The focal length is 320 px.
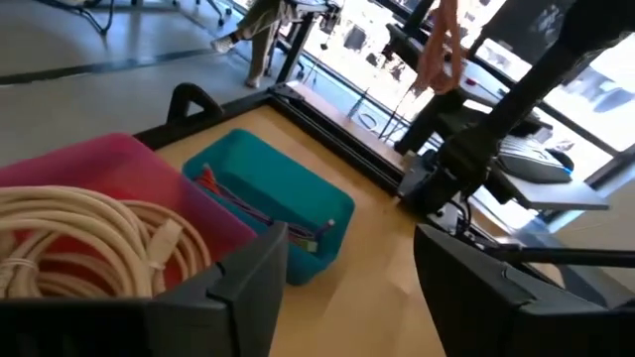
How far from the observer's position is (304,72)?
2.991 meters

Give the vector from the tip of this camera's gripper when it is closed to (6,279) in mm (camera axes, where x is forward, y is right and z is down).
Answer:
(105, -221, 46)

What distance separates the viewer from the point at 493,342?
0.065 metres

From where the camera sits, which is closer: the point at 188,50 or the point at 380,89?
the point at 188,50

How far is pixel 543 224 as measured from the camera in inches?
122.61

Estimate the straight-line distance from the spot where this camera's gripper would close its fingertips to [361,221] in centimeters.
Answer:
40.6

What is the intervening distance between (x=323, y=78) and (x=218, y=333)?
3.261 meters

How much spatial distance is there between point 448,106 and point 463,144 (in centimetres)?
48.3

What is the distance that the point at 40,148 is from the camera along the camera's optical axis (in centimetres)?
128.7

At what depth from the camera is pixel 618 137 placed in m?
2.687

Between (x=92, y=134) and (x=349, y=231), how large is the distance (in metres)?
1.501

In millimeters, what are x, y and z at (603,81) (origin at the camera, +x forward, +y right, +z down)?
(2571, 2291, -811)

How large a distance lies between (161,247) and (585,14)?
0.546m

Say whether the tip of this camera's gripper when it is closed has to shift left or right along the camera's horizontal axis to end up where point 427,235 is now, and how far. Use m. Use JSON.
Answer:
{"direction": "right", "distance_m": 0.022}

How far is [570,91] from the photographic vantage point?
2673 millimetres

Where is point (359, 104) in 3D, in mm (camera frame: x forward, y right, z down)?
(3128, 381, -753)

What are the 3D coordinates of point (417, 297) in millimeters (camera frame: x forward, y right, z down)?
(445, 134, 161)

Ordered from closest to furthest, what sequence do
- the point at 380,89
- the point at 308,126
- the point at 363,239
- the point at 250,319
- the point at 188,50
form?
1. the point at 250,319
2. the point at 363,239
3. the point at 308,126
4. the point at 188,50
5. the point at 380,89

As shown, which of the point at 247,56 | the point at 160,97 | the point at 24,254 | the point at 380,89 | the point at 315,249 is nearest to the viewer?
the point at 24,254

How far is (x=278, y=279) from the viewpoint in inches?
3.56

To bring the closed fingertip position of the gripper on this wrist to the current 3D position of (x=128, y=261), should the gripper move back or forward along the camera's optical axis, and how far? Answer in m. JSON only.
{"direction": "forward", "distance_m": 0.120}

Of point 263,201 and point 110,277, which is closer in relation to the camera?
point 110,277

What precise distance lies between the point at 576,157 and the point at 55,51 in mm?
3987

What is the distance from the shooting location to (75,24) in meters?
2.029

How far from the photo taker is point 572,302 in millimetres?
59

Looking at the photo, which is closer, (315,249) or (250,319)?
(250,319)

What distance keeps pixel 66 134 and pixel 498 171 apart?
1681 mm
